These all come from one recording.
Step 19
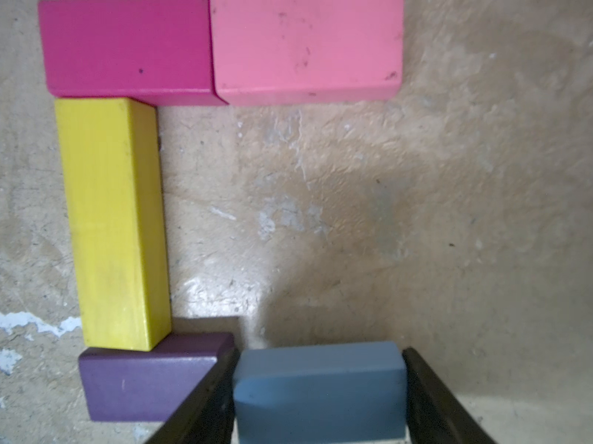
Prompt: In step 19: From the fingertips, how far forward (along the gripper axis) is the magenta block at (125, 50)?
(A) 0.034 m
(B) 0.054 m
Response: (A)

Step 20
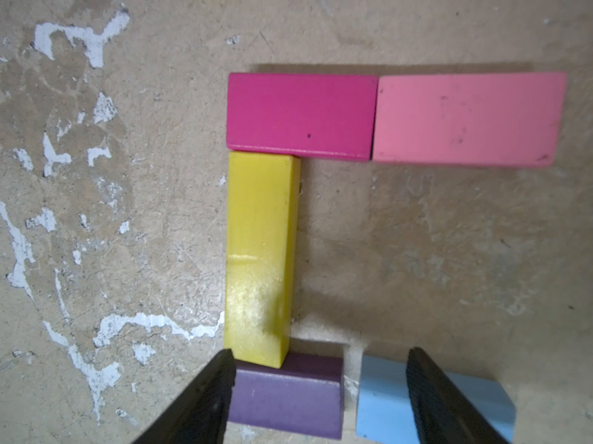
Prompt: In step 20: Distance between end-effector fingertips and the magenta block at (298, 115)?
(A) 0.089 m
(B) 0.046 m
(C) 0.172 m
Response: (A)

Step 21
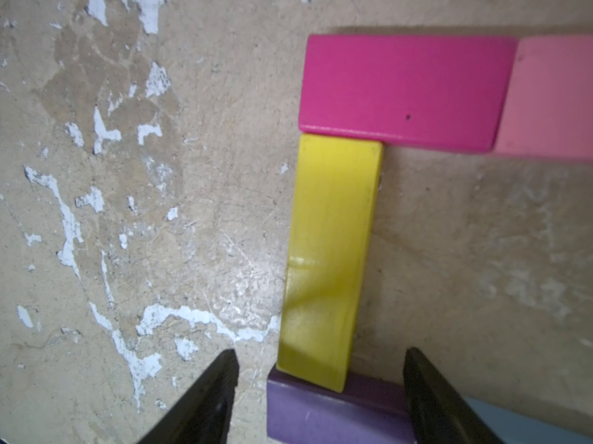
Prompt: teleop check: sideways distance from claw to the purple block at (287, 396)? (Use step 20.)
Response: 0.015 m to the left

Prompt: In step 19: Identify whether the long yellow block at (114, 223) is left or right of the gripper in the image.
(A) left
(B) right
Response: (A)

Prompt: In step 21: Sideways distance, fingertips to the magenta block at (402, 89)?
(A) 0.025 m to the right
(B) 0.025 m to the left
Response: (A)

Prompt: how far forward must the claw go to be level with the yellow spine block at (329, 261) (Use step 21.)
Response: 0.013 m

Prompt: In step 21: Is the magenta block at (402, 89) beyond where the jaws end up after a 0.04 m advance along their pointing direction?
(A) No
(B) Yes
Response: (A)

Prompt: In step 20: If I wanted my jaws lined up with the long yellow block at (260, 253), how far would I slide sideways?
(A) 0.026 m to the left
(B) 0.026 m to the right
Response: (A)

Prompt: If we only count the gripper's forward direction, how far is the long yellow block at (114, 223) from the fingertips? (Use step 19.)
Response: 0.019 m

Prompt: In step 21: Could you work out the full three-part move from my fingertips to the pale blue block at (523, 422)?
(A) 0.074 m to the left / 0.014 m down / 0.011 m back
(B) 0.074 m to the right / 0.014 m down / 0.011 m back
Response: (B)

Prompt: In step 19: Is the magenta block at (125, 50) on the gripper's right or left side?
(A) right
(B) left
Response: (B)

